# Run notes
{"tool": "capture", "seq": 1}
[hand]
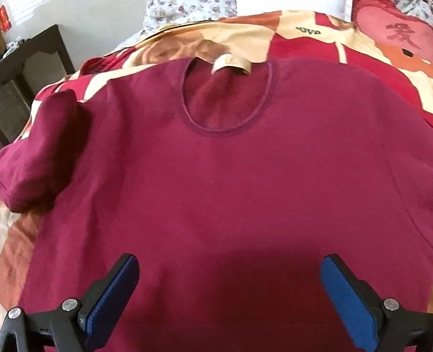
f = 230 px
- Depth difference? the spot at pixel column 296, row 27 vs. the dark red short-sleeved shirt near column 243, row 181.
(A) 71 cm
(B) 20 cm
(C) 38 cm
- (B)
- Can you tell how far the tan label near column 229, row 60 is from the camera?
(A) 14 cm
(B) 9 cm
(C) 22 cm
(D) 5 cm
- (C)
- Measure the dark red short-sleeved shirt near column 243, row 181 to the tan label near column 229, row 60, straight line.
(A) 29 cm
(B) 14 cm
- (B)
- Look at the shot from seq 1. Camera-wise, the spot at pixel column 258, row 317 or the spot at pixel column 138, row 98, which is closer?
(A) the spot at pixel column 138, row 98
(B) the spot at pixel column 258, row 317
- (B)
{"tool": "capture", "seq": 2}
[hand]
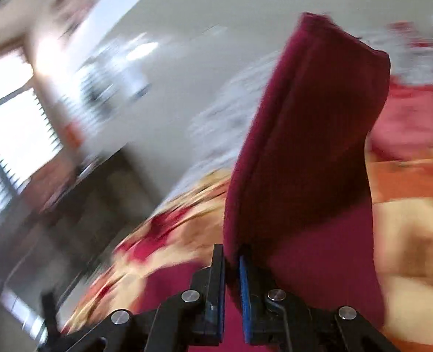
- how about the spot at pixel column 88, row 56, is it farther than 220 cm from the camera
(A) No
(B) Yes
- (A)
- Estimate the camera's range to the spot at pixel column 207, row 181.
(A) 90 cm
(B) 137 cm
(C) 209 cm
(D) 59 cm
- (A)
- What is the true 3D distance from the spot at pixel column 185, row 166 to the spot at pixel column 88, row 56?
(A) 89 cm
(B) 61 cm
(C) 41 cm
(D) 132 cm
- (D)
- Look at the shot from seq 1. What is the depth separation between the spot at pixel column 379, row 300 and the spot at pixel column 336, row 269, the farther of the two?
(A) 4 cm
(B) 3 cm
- (B)
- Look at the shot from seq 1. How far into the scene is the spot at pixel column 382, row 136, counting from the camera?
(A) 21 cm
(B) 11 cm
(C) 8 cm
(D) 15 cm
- (D)
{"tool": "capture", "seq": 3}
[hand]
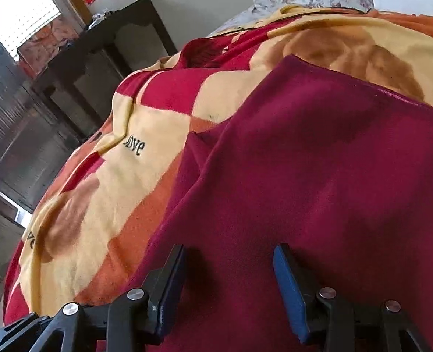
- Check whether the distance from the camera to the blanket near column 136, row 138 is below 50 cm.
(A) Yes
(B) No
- (A)
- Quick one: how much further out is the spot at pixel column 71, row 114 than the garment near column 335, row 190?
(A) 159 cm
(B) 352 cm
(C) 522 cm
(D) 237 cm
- (A)
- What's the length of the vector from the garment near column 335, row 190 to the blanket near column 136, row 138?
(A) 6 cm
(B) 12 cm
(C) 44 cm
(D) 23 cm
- (D)
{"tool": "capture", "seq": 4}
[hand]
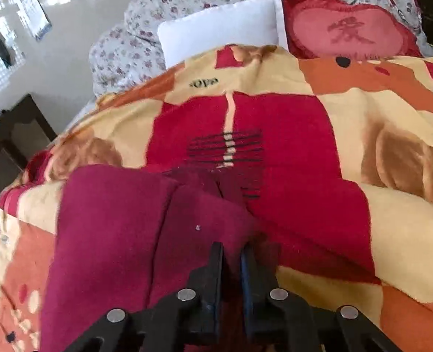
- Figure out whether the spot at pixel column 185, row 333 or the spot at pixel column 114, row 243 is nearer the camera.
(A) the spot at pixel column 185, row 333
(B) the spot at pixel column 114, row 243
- (A)
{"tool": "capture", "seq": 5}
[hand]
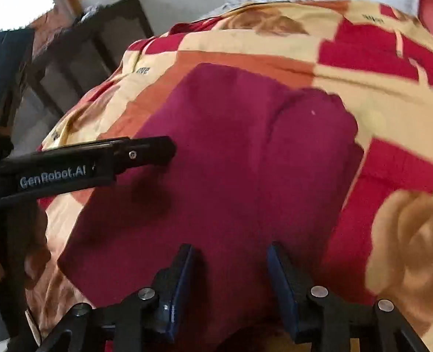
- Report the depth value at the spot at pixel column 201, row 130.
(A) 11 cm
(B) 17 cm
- (B)
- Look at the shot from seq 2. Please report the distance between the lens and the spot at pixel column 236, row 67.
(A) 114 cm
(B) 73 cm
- (A)
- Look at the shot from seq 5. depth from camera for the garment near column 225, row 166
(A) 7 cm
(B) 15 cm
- (B)
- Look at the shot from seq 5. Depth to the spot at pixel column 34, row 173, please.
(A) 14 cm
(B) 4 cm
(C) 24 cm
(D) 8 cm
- (D)
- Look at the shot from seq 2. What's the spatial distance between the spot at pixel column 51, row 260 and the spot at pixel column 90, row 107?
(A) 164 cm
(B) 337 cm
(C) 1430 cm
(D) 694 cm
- (A)
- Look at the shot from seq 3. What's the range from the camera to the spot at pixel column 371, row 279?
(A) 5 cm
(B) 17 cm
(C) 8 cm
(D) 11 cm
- (C)
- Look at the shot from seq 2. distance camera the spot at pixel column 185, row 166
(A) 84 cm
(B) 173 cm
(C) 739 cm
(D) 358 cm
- (B)
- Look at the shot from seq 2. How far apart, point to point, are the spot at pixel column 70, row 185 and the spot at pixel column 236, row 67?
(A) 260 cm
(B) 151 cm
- (B)
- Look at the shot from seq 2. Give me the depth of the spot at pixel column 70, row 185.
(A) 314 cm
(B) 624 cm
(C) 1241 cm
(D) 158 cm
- (D)
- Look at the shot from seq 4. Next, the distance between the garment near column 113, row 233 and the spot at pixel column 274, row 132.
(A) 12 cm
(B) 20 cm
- (B)
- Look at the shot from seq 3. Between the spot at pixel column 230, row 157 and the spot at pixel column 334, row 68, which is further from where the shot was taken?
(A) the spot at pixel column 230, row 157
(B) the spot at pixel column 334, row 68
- (B)
